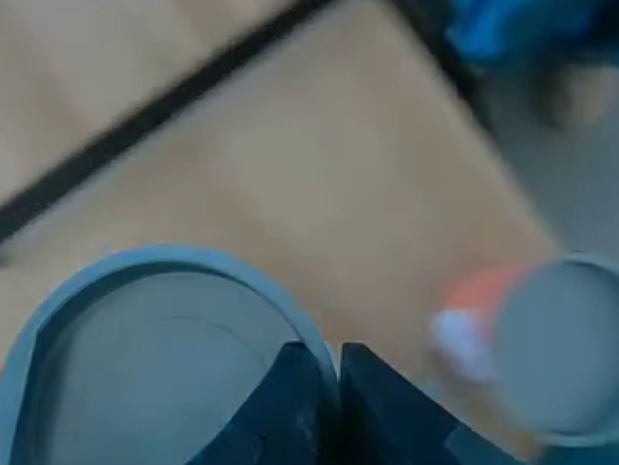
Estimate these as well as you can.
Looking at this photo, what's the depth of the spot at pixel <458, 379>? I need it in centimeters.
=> 26 cm
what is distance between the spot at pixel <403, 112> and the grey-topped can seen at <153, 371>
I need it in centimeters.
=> 19 cm
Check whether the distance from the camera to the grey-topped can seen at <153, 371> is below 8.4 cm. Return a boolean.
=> false
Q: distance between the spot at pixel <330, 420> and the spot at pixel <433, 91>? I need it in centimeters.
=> 21 cm
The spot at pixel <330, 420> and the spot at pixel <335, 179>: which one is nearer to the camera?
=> the spot at pixel <330, 420>
